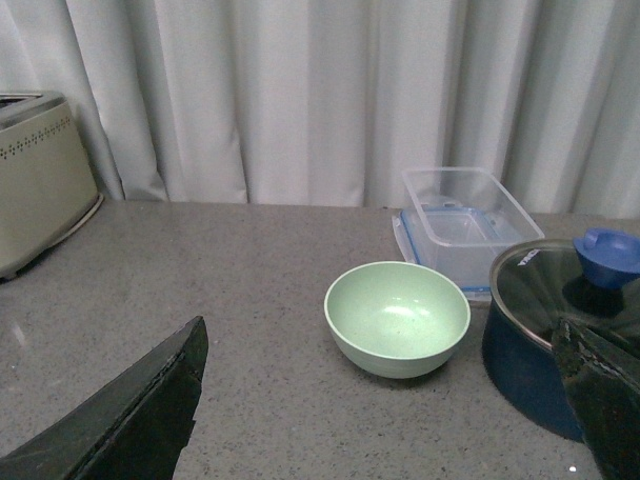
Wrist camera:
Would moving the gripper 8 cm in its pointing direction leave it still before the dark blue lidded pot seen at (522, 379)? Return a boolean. true
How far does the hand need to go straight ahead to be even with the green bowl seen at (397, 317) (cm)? 27.0 cm
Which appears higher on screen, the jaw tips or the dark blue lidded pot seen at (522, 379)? the jaw tips
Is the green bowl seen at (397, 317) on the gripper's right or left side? right
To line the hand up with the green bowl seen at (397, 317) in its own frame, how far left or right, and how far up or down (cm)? 5.6 cm to the right, 23.6 cm down
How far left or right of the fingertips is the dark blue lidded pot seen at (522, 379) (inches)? 5.7 in to the right
